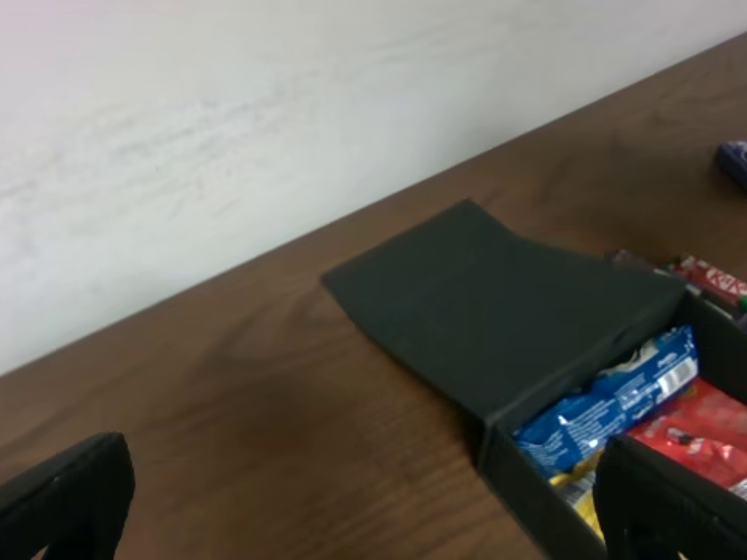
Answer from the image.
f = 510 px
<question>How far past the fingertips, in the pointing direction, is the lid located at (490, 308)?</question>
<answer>315 mm</answer>
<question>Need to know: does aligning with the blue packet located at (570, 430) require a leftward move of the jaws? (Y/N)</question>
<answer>N</answer>
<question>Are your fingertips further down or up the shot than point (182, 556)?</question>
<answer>up</answer>
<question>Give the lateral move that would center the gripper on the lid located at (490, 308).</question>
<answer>116 mm to the right</answer>
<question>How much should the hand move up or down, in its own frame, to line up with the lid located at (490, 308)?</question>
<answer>145 mm down</answer>
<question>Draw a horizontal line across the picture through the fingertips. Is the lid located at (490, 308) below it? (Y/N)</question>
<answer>N</answer>
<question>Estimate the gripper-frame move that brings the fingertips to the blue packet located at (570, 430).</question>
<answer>148 mm to the right, 176 mm down, 198 mm forward</answer>
